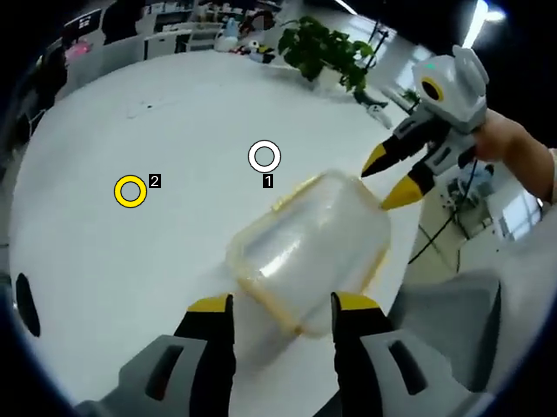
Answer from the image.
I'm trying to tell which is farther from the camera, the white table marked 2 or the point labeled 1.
The point labeled 1

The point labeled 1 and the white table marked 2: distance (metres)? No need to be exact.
0.22 meters

